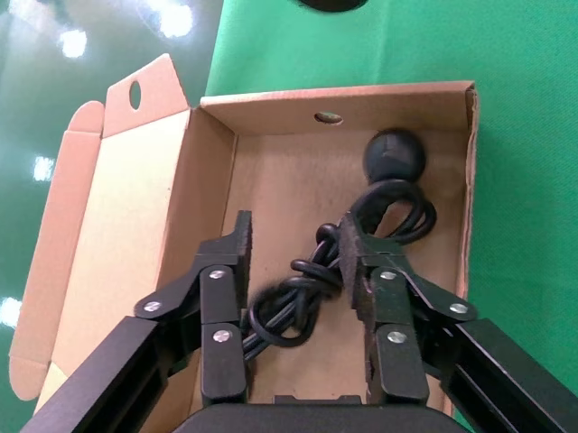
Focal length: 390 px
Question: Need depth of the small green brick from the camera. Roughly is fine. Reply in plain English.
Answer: This image doesn't seem to have a small green brick in it.

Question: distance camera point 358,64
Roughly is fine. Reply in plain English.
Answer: Point 358,64 sits 290 mm from the camera.

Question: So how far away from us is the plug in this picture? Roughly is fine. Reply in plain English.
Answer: The plug has a depth from the camera of 243 mm.

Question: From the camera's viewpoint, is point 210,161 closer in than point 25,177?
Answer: yes

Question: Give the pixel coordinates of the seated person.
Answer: There isn't a seated person in this view.

